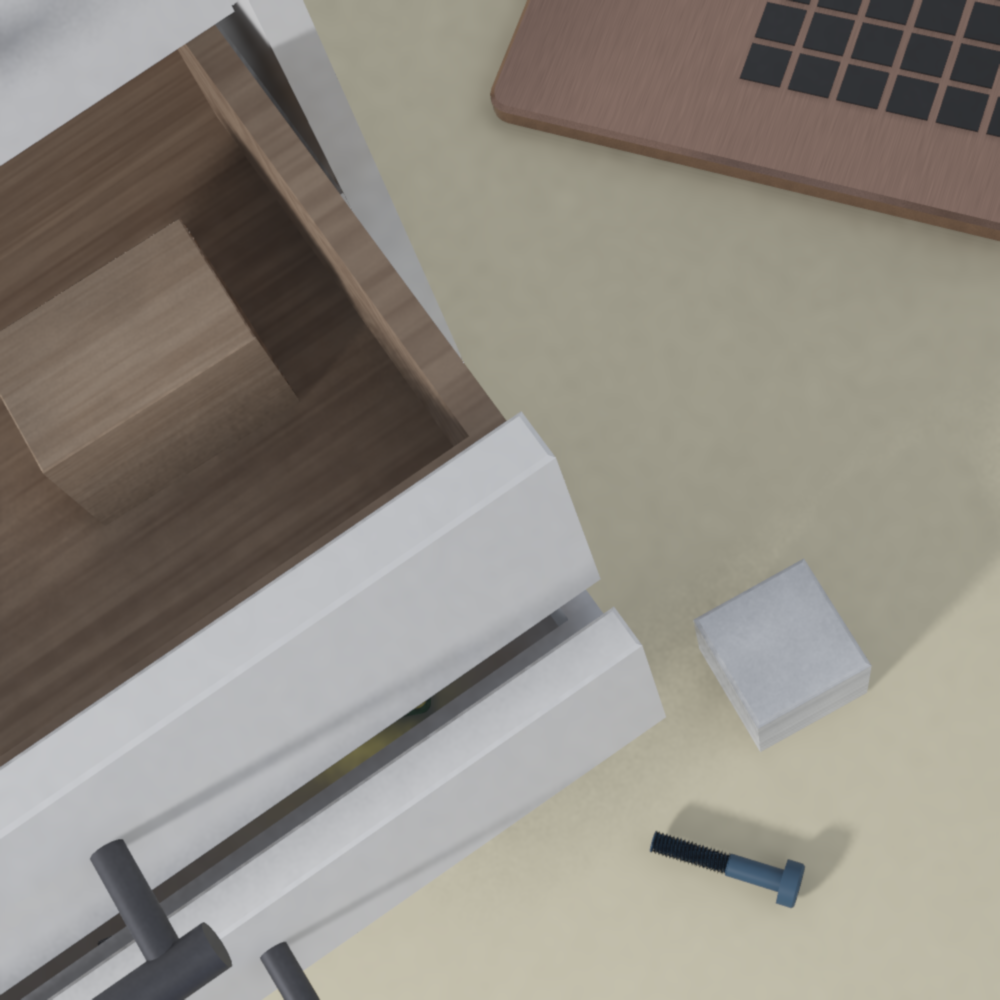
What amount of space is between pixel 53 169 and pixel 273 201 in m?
0.056

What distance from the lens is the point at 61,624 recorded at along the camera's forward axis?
427mm

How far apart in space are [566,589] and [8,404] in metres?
0.136

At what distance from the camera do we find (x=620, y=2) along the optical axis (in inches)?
27.25

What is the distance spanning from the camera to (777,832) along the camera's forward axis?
590 mm

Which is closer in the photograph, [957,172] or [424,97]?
[957,172]

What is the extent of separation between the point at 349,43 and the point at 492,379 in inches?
6.52

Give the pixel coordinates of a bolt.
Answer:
(735,866)

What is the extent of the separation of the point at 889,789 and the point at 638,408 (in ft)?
0.540

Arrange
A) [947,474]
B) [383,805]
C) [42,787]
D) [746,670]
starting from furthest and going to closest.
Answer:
[947,474], [746,670], [383,805], [42,787]

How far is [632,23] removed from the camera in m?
0.688

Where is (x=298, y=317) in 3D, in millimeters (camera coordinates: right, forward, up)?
(-51, 445, 46)

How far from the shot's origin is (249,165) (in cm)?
46.2

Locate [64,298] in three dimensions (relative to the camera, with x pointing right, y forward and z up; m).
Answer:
(-0.102, 0.412, 0.047)

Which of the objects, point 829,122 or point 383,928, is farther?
point 829,122

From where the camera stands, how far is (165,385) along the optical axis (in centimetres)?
40.0

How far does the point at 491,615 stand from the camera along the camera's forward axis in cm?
38.6

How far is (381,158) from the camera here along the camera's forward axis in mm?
700
